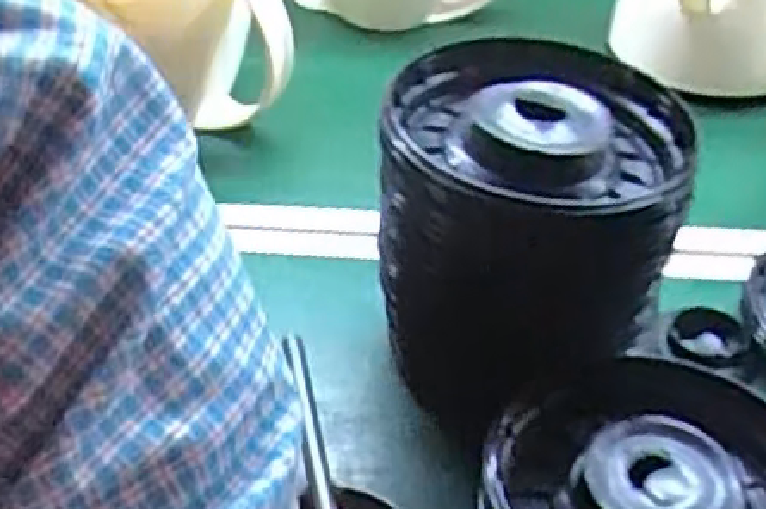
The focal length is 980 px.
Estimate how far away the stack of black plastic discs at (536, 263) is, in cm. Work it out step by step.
Opposite edges: (473, 39), (473, 439)
Real span ≈ 20.4 cm
Span in the image = 439 - 39 = 400 px
Depth = focal length * real span / span in the image = 980 * 20.4 / 400 = 50.0 cm
